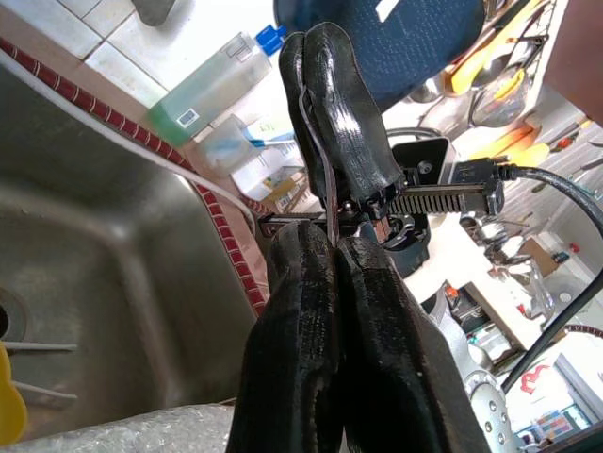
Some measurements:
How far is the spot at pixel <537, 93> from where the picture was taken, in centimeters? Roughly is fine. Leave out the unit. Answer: 94
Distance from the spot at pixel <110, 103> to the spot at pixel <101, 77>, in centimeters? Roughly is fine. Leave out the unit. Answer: 4
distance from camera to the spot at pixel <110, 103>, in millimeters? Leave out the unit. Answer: 440
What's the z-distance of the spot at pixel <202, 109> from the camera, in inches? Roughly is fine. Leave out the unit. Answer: 20
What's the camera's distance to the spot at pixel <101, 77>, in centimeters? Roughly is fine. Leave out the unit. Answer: 45
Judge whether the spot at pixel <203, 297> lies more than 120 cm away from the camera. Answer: no
